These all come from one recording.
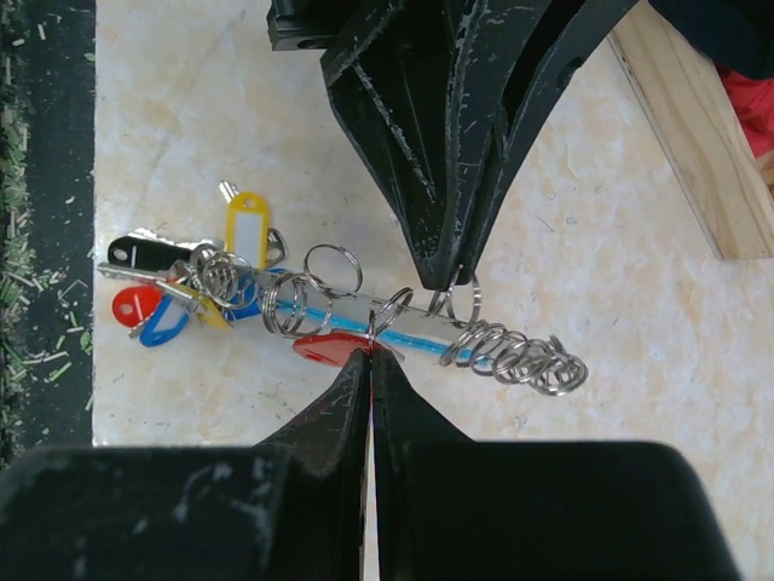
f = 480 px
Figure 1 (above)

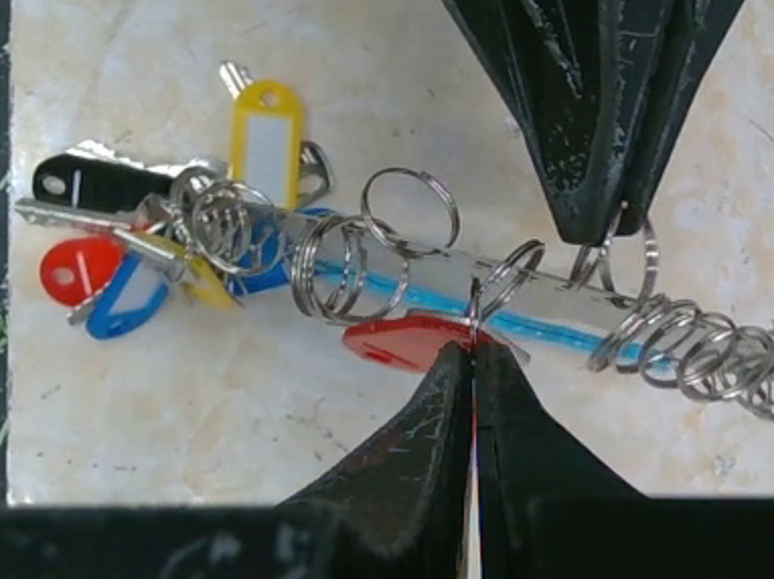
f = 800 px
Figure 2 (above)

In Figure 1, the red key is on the left.
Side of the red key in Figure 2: left.
